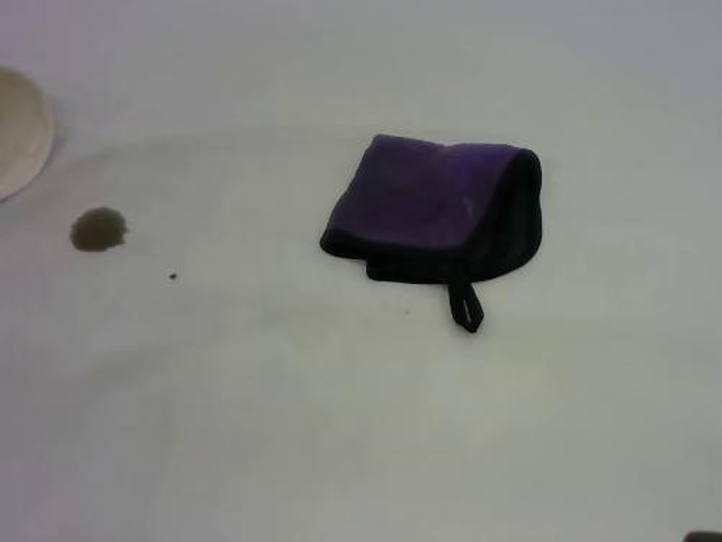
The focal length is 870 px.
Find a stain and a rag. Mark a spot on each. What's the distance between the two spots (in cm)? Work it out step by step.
Stain: at (98, 228), depth: about 58.5 cm
Rag: at (433, 211), depth: about 58.1 cm
Offset in the image plane: about 22.1 cm
Depth offset = 58.5 - 58.1 = 0.4 cm
Distance = sqrt(offset in the image plane^2 + depth offset^2) = sqrt(22.1^2 + 0.4^2) = 22.1 cm
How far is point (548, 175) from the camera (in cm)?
60.8
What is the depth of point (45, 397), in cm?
52.3
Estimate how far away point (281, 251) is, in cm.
57.6
